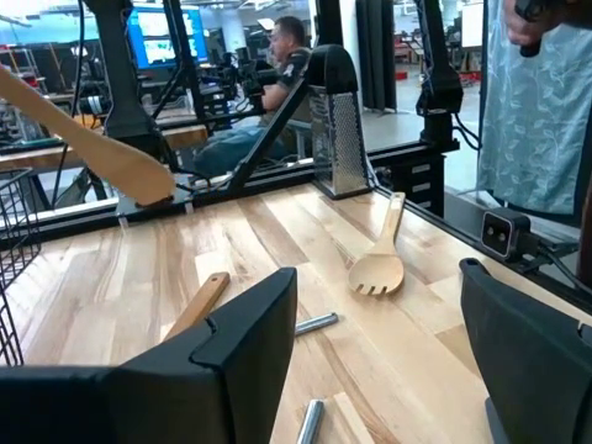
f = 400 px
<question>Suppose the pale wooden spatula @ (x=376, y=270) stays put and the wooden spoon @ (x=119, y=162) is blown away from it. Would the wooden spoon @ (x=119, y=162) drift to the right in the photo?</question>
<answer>no</answer>
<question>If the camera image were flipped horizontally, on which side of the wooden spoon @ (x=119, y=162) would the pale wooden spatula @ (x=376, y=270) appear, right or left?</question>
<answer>left</answer>
